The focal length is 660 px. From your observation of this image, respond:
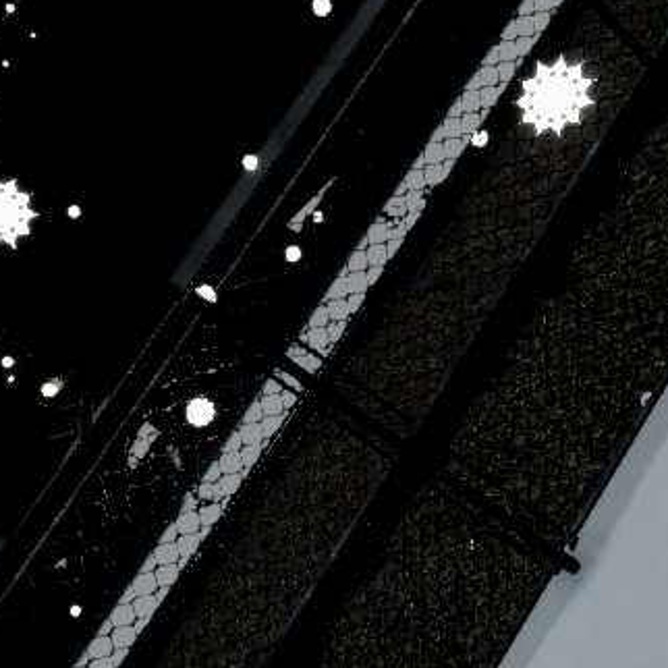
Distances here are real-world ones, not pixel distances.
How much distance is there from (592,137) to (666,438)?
288 centimetres

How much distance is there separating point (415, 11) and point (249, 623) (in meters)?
4.31

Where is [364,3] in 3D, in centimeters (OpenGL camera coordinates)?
(34, 401, -813)

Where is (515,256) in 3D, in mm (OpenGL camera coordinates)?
(1357, 587, -5121)

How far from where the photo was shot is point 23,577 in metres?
2.32

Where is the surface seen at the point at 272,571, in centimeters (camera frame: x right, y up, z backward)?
(-50, -188, -520)

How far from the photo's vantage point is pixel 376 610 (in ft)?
12.8

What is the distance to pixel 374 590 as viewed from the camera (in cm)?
401

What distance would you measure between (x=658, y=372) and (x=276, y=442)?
3544 mm

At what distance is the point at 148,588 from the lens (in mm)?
7216

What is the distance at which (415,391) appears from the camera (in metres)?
5.11

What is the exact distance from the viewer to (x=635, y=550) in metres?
3.07

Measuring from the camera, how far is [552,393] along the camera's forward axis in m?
3.90

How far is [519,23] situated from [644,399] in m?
6.51

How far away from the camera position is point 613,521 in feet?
10.5

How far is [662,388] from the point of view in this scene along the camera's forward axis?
3301mm
